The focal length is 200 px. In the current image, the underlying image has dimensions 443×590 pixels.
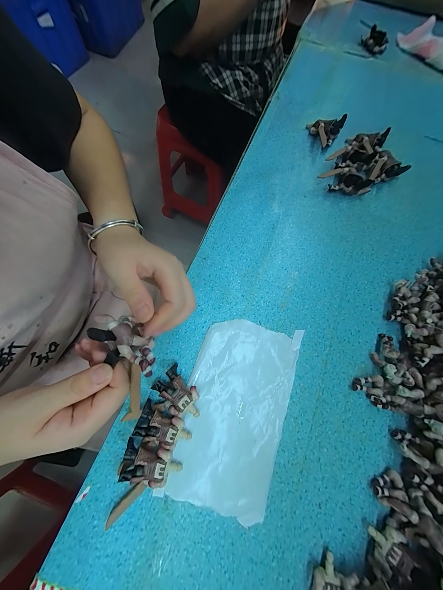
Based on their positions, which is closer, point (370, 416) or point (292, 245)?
point (370, 416)

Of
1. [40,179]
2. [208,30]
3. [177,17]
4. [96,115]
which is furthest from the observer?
[208,30]

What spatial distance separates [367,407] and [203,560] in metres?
0.232

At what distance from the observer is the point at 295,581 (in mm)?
192

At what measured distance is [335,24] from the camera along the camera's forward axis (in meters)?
0.464

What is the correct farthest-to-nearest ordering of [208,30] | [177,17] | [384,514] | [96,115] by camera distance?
1. [208,30]
2. [177,17]
3. [96,115]
4. [384,514]

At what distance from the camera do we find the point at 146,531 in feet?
0.653

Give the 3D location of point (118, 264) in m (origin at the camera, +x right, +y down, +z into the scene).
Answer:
(-0.090, -0.026, 0.175)

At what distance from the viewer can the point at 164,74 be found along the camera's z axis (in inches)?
20.27

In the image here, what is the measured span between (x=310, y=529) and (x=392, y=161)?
50.1cm

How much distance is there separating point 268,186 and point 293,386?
0.301 m

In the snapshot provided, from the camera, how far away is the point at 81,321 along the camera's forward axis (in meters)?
0.281

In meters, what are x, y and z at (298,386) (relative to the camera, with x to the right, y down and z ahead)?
(0.094, 0.112, 0.245)

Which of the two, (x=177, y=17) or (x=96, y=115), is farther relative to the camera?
(x=177, y=17)

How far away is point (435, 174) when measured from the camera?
0.366 metres

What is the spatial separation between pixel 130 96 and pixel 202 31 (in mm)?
1436

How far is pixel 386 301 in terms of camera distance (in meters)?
0.282

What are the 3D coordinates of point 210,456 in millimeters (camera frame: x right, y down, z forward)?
(-12, 175, 218)

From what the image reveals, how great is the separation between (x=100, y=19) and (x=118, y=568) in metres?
2.226

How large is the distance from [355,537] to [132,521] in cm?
22.6

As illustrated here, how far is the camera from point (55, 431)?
14.3 centimetres

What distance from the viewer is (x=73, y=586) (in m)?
0.183
